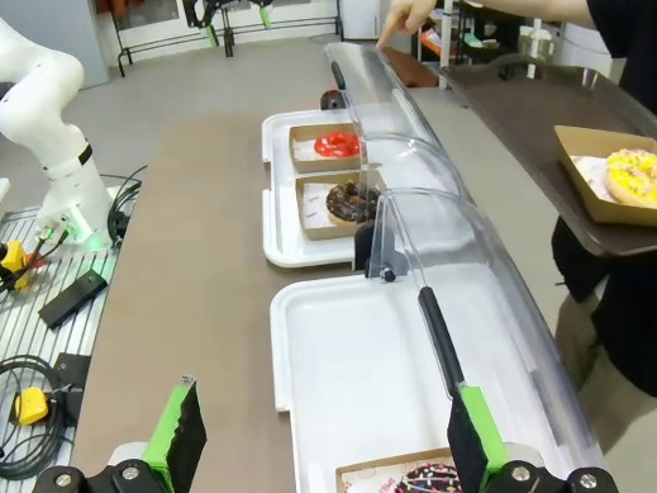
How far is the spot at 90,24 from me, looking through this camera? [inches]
128.5 in.
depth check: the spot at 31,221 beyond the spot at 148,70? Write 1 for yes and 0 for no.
0
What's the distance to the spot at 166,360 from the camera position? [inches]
21.5 in.
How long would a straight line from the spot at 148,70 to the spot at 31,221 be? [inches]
129.9 in.
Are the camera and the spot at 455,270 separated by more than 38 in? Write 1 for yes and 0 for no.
0
